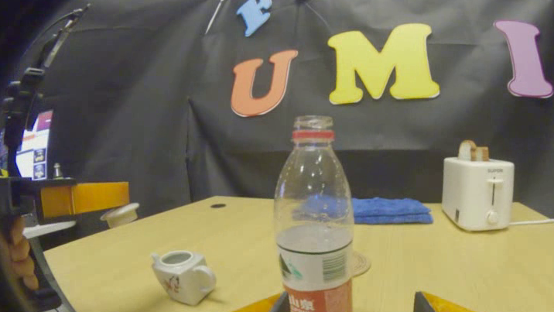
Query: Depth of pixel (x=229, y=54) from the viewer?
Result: 1210 millimetres
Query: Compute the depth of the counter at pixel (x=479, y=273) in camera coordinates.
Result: 217 millimetres
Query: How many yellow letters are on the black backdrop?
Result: Just one.
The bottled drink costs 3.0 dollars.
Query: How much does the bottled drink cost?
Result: 3.0 dollars.
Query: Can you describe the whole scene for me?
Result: A light wooden table stands in front of a black cloth backdrop decorated with big colorful letters. On the table are a clear plastic bottle, a small white pot, a folded blue cloth and a white toaster. Parts of a gripper show at the edges of the view.
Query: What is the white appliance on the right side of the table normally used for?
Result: It is used for toasting slices of bread.
